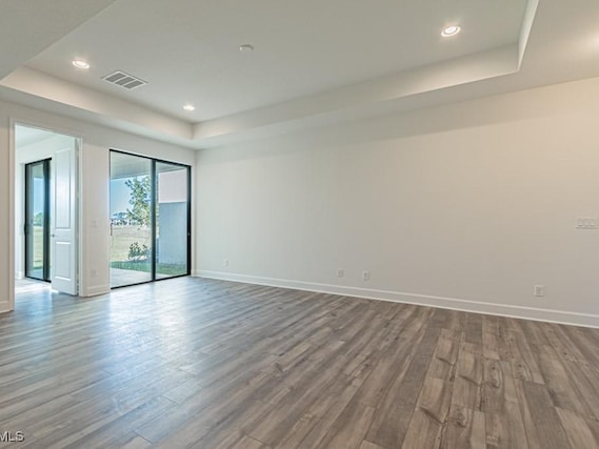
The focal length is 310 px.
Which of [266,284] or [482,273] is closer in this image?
[482,273]

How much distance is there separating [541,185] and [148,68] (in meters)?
5.05

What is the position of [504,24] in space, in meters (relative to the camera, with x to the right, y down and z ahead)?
(1.99, -1.94, 3.09)

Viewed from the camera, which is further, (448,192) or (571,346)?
(448,192)

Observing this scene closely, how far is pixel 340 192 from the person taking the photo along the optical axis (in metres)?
5.24

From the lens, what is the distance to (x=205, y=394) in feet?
6.92

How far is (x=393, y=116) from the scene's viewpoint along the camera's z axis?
4789 mm

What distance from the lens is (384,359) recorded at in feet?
9.00

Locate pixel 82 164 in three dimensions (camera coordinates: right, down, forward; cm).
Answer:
(-350, -96, 485)

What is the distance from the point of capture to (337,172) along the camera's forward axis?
526 cm

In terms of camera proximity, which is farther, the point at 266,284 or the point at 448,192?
the point at 266,284

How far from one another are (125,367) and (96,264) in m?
3.28

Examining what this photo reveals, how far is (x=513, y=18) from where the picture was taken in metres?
2.99

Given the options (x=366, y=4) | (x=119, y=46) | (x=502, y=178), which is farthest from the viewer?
(x=502, y=178)

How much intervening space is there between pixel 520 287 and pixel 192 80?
16.5ft

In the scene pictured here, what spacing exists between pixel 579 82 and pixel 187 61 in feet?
15.1

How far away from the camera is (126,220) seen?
5.76 m

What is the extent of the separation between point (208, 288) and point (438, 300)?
376cm

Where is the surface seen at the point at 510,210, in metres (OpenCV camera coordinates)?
(2.69, -0.17, 4.08)

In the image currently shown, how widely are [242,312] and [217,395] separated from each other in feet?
6.53

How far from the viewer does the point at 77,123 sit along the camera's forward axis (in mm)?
4696

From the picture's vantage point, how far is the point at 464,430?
1832 mm

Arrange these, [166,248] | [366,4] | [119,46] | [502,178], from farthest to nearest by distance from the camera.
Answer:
[166,248]
[502,178]
[119,46]
[366,4]
